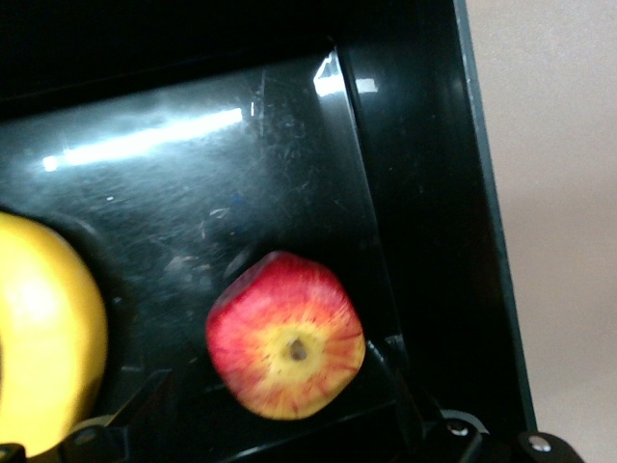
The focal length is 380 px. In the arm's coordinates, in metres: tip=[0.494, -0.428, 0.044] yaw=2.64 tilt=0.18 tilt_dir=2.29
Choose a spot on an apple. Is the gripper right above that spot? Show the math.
Apple: pixel (285, 339)
Spot straight below the gripper: (288, 377)
Offset right in the image ≈ -0.001 m
Offset up in the image ≈ 0.023 m
Image right, in the arm's axes = (cos(yaw), sin(yaw)) = (cos(2.64), sin(2.64)) = (-0.877, 0.481)
Image up, in the arm's axes = (-sin(yaw), cos(yaw)) = (-0.481, -0.877)
Move = offset right × image right + offset up × image up = -0.001 × (-0.877, 0.481) + 0.023 × (-0.481, -0.877) = (-0.010, -0.021) m
Target = tip + move = (0.494, -0.428) + (-0.010, -0.021) = (0.484, -0.449) m
Distance to move = √((-0.010)² + (-0.021)²) = 0.023 m
Lined up (within 0.02 m)? 0.023 ≥ 0.02, so no
